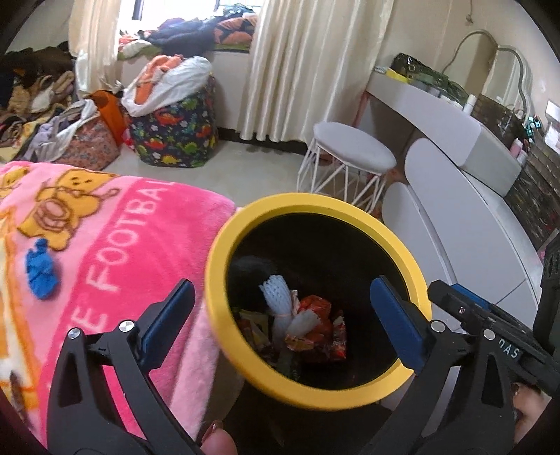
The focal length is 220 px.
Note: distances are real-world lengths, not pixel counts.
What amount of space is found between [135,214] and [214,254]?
0.491 ft

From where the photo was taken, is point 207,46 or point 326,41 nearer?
point 326,41

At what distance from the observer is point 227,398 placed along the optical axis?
180mm

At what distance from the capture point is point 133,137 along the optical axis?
936mm

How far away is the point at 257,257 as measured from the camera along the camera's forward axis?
0.299m

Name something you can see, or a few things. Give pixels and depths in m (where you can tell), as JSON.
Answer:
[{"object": "white foam net sleeve", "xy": [278, 296]}, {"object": "white stool", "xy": [350, 164], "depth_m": 0.666}, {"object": "dinosaur-print laundry basket", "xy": [175, 129], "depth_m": 0.901}, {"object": "crumpled blue scrap", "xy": [41, 272]}, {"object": "white curved cabinet", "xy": [464, 224], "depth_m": 0.372}, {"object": "pink blanket", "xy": [114, 245], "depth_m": 0.205}]

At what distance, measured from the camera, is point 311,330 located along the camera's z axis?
0.332 metres

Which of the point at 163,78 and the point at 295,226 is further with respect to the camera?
the point at 163,78

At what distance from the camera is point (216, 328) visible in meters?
0.149

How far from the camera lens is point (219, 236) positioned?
0.694 feet

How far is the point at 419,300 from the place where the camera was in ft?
0.711

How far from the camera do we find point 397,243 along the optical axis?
278mm

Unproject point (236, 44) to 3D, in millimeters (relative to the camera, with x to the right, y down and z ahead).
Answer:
(-256, -1046, 923)

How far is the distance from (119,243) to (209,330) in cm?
15.2

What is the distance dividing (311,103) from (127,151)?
1241 millimetres

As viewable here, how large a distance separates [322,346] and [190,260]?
0.777 ft

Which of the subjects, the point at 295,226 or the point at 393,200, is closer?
the point at 295,226

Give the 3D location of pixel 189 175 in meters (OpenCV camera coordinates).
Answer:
(-0.491, -0.258, 1.089)
